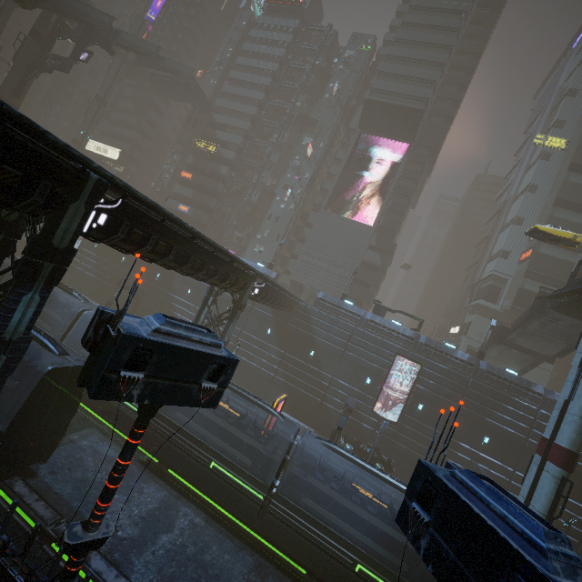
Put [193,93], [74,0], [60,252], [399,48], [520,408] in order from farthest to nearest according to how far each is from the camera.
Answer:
[193,93] → [399,48] → [74,0] → [520,408] → [60,252]

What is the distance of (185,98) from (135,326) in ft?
209

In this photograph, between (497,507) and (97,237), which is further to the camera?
(97,237)

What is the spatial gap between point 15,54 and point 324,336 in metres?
48.7

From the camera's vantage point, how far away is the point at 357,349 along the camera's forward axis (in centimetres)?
3147

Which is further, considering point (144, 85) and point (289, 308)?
point (144, 85)

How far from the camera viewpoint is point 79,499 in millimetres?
13266

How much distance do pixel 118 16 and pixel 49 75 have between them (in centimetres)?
2321

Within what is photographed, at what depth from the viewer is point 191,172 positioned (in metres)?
52.8

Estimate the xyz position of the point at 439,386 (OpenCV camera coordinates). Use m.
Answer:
(14.79, 9.55, 28.95)

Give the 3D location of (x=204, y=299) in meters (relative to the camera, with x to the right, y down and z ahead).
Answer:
(-6.51, 0.65, 21.83)

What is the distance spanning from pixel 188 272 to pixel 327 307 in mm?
21260

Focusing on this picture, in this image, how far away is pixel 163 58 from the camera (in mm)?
43438

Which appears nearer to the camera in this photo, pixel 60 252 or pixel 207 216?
pixel 60 252

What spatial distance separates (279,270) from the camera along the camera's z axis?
190 ft

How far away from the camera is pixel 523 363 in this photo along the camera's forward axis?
33438mm

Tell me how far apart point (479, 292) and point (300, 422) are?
132ft

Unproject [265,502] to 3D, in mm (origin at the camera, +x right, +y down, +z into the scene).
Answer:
(-1382, 11682, 16078)

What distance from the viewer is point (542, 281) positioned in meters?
42.8

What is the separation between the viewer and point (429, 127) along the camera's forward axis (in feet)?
158

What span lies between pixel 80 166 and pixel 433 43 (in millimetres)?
56462

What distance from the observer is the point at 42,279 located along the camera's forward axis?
8.71 m

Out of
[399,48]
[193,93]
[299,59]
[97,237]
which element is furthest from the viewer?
[299,59]
